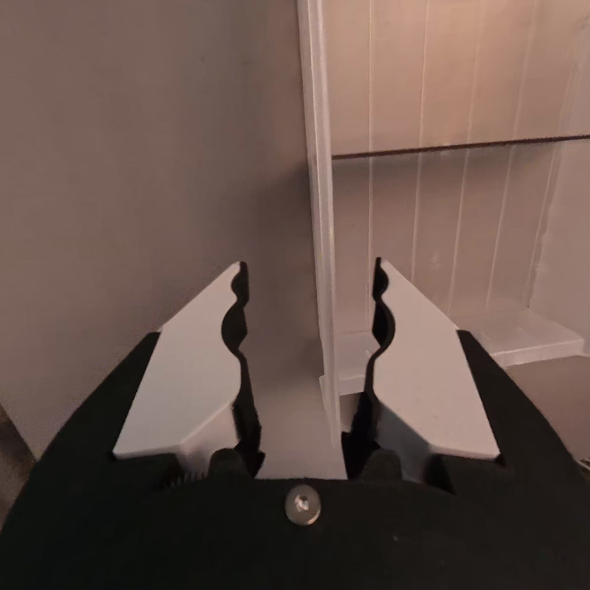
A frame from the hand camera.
Query: Depth to point (153, 460), please. Round it.
Result: Approx. 6 cm
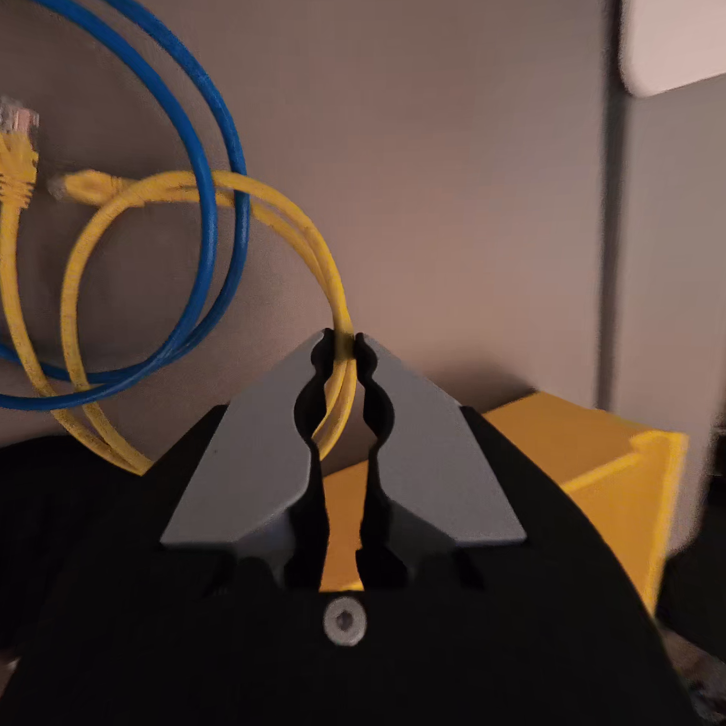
Query: Depth to the grey table located at (434, 117), please. Round it.
Result: Approx. 22 cm
